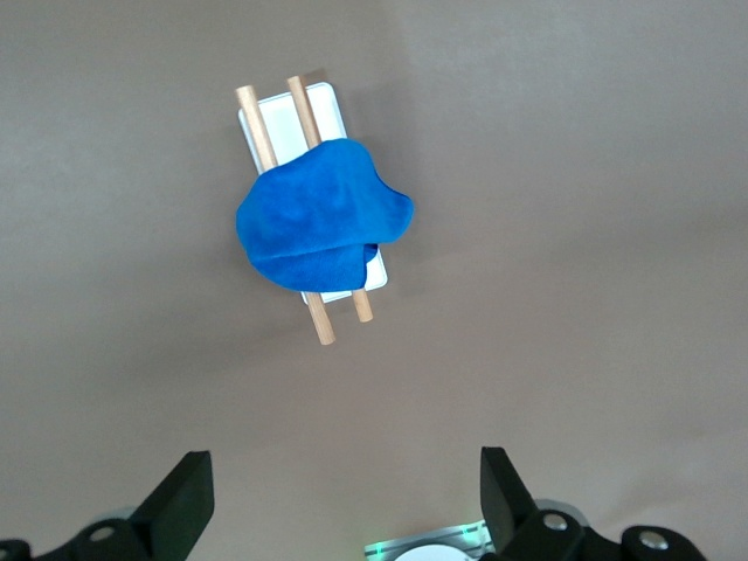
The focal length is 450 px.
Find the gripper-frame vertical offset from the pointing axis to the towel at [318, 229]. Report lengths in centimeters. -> Up 9.0 cm
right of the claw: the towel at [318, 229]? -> No
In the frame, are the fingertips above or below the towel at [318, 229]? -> Below
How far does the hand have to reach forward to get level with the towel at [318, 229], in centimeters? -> 23.9 cm
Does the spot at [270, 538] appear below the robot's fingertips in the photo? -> Yes
